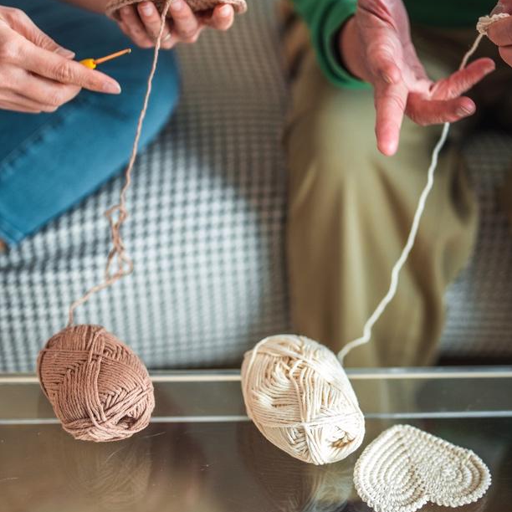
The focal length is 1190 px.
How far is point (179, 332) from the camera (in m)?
1.281
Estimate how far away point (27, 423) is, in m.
1.034
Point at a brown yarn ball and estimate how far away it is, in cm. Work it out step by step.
Pixel: (95, 384)
Edge pixels: (53, 335), (137, 431)
Apparent size = sqrt((137 - 53)^2 + (431 - 335)^2) = 128 px
Actual size ≈ 10.0 cm
Distance from the camera = focal length * actual size / apparent size = 1190 * 10.0 / 128 = 93.0 cm
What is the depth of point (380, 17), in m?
1.044
